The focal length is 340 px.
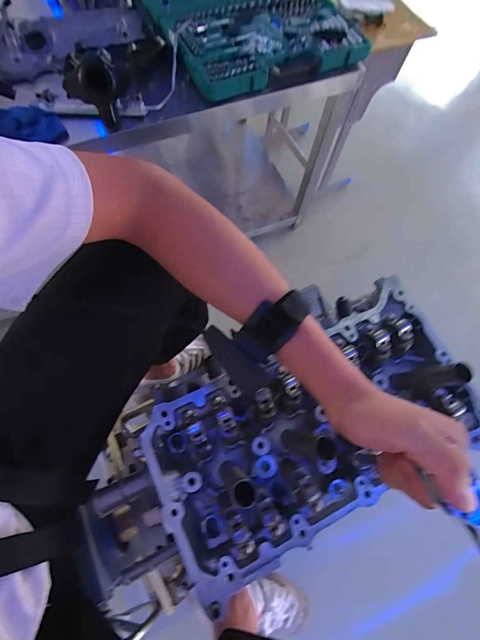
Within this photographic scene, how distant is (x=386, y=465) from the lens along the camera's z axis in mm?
254

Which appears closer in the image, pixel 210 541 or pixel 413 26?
pixel 210 541

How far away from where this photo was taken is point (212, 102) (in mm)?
925

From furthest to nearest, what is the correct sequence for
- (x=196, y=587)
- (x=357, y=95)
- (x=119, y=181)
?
(x=357, y=95) → (x=196, y=587) → (x=119, y=181)

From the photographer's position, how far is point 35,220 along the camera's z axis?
0.218 metres

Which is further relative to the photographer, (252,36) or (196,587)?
(252,36)

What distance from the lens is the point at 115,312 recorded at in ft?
1.310

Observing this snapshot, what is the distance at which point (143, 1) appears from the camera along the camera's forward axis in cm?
112.2

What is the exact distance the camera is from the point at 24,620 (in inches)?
11.77

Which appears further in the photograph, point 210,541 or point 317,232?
point 317,232

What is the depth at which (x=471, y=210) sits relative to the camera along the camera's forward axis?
5.971ft

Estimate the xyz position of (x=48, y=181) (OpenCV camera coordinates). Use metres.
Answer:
(-0.129, -0.092, 0.221)

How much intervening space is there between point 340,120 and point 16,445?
1474 millimetres

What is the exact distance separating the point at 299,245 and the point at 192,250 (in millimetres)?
1710

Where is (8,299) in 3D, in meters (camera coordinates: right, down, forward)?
(-0.186, -0.016, 0.263)

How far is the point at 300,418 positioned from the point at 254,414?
0.060m

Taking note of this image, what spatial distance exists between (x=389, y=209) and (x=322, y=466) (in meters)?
1.792

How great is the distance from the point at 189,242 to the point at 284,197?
4.979ft

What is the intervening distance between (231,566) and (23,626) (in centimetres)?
19.6

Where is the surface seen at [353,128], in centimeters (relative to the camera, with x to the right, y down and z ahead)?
(58.1, -97.9, 175.0)

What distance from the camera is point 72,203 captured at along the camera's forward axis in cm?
23.2

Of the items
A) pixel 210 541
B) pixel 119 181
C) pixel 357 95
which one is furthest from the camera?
pixel 357 95

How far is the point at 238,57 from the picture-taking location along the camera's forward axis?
94.9 cm
